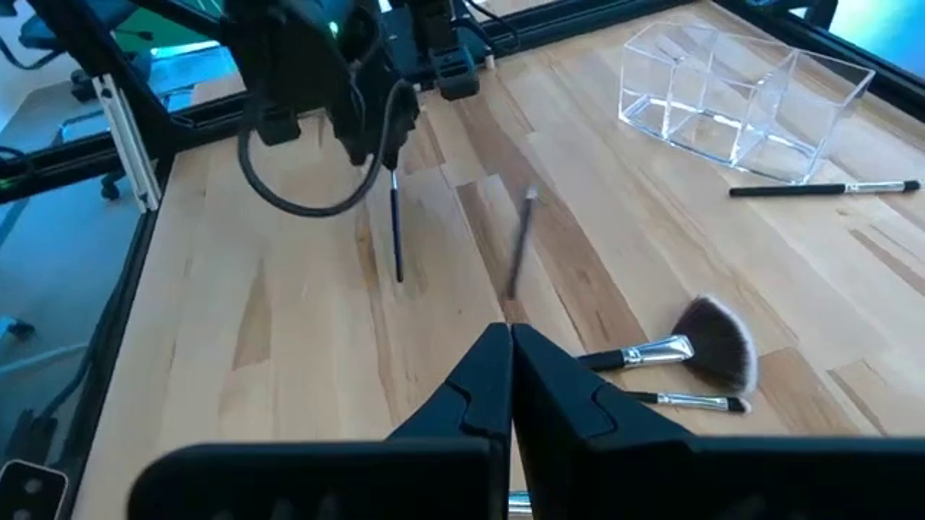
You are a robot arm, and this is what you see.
Operator: To line the hand up with the brush at (708,341), how far left or right, and how far up or down? Reply in plain English.
Robot: Correction is 14.3 centimeters to the right and 10.0 centimeters down.
Operator: What forward distance along the tool axis separates the fingertips from the brush at (708,341)? Reply in plain English.
Robot: It's 16.9 centimeters.
Operator: From the camera's perspective on the wrist, up or down to point at the silver ferrule at (672,348)? Reply in plain English.
Robot: In the picture, down.
